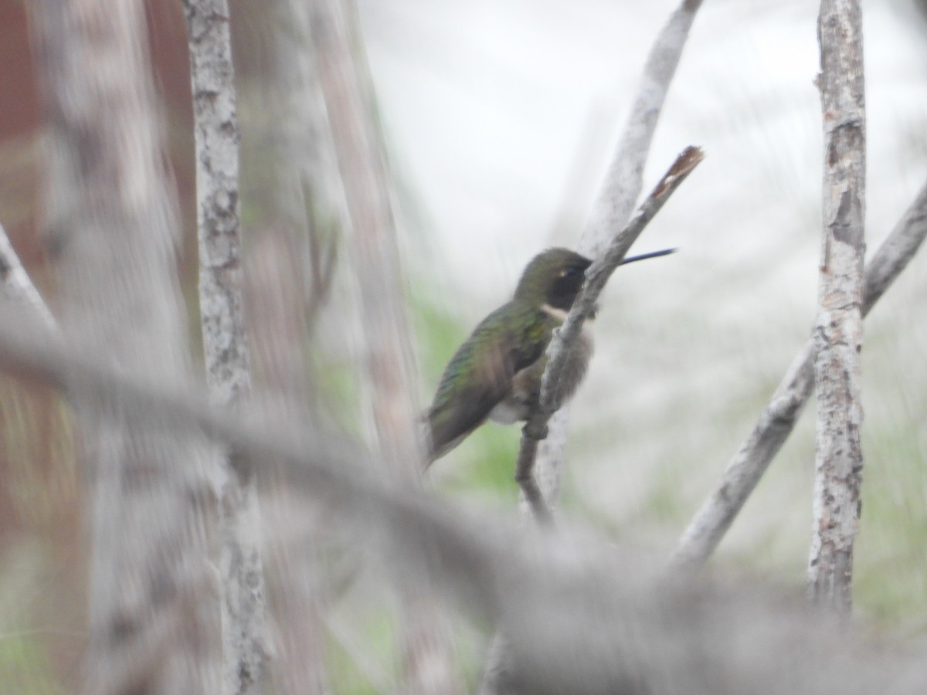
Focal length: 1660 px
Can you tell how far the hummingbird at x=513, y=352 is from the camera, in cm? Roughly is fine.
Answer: That's 39 cm.
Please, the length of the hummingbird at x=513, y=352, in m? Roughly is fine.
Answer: Approximately 0.08 m.
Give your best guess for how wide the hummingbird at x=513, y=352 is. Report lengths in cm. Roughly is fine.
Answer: About 3 cm.
